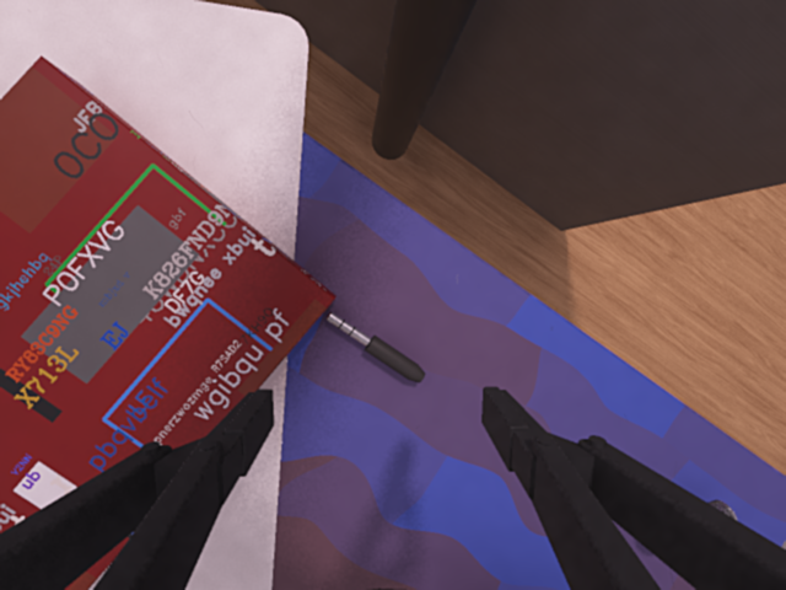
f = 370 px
> nearest to the jaws — the plug @ 381,350 or the box @ 120,298?
(A) the plug
(B) the box
(A)
> nearest to the jaws — pixel 749,482 or pixel 286,81?
(A) pixel 749,482
(B) pixel 286,81
(B)
> how much distance between gripper fingers and pixel 421,237
(A) 5 in
(B) 3 in
(A)
